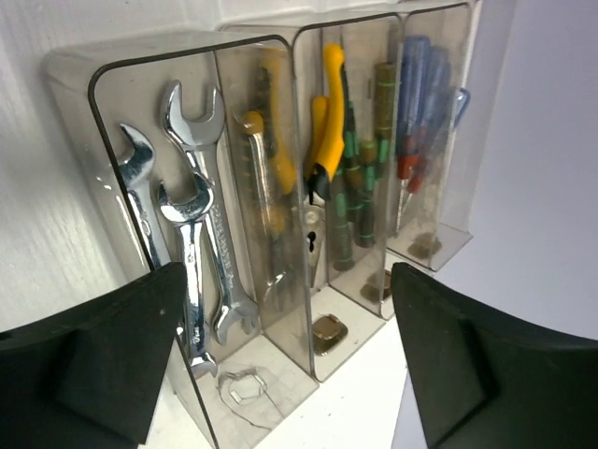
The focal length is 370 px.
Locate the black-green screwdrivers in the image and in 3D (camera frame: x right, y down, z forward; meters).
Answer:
(360, 187), at (0.048, -0.034, 0.300)

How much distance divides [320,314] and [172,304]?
19.4 cm

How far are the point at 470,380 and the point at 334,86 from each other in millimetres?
184

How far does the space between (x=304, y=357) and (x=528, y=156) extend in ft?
1.023

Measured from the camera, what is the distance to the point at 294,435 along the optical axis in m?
0.417

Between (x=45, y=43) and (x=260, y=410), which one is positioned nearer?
(x=45, y=43)

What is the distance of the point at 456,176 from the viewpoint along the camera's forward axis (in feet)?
1.448

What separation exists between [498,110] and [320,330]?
29.5cm

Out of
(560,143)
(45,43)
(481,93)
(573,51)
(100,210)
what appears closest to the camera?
(45,43)

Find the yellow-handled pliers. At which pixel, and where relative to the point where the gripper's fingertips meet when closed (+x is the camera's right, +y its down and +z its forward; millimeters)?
(327, 112), offset (22, -91, 85)

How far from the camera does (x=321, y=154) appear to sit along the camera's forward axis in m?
0.240

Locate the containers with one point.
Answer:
(187, 42)

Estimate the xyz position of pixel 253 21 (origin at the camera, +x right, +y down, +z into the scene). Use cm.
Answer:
(-2.6, -11.2, 19.6)

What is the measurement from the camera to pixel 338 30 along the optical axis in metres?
0.235

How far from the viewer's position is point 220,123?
201 millimetres

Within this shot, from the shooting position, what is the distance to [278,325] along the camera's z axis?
0.278 meters

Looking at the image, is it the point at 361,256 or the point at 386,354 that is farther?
the point at 386,354

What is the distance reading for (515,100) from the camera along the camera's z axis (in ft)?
1.203

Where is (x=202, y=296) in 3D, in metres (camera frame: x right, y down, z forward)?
(-0.062, 0.042, 0.229)

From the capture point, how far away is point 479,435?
0.079 metres
